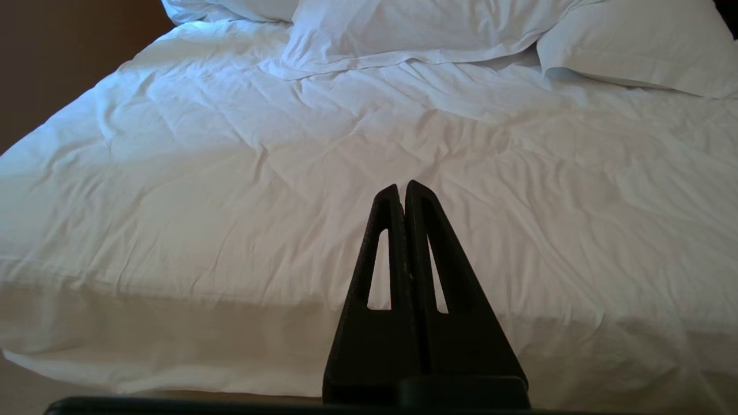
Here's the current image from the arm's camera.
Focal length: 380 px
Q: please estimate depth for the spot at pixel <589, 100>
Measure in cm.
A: Roughly 77.9cm from the viewpoint.
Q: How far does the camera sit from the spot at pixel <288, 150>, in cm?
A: It's 67.1cm away.
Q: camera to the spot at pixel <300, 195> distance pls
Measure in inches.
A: Maybe 23.0in.
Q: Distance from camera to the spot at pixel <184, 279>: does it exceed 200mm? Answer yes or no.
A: yes
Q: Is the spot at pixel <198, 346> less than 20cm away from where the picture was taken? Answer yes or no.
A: no
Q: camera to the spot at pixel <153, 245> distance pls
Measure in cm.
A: Looks like 52.8cm.
